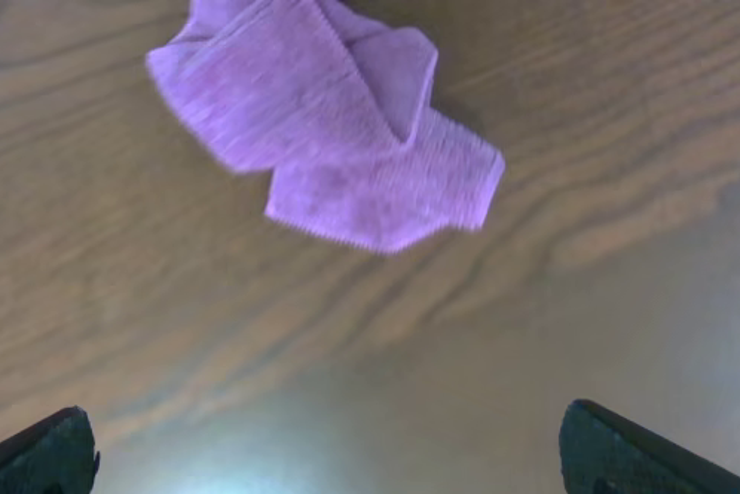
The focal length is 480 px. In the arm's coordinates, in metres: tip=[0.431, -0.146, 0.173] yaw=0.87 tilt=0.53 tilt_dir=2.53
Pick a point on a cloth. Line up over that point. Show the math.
Cloth: pixel (296, 82)
Spot straight below the gripper: (334, 359)
Error right in the image ≈ -0.018 m
Error up in the image ≈ 0.136 m
Image right, in the arm's axes = (cos(yaw), sin(yaw)) = (cos(0.87), sin(0.87)) = (0.645, 0.764)
Image up, in the arm's axes = (-sin(yaw), cos(yaw)) = (-0.764, 0.645)
Move = error right · image right + error up · image up = -0.018 · (0.645, 0.764) + 0.136 · (-0.764, 0.645) = (-0.116, 0.074) m
Goal = tip + move = (0.431, -0.146) + (-0.116, 0.074) = (0.315, -0.072) m
Distance to move = √((-0.116)² + 0.074²) = 0.138 m
Lined up before moving (within 0.02 m)? 0.138 ≥ 0.02, so no
